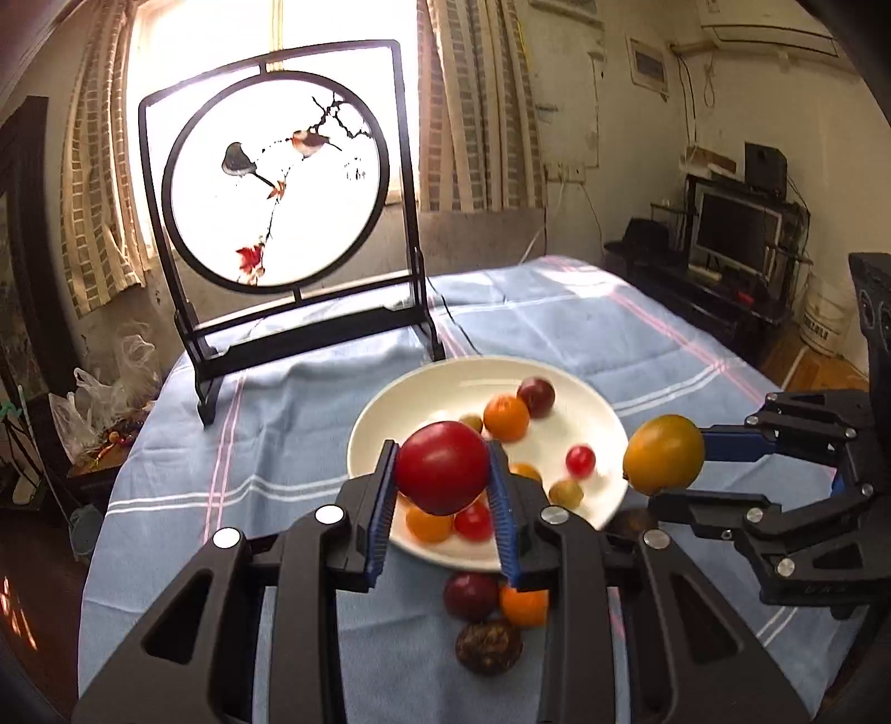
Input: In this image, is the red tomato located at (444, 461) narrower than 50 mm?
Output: yes
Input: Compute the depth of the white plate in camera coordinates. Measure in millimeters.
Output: 388
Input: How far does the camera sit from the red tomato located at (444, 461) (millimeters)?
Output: 101
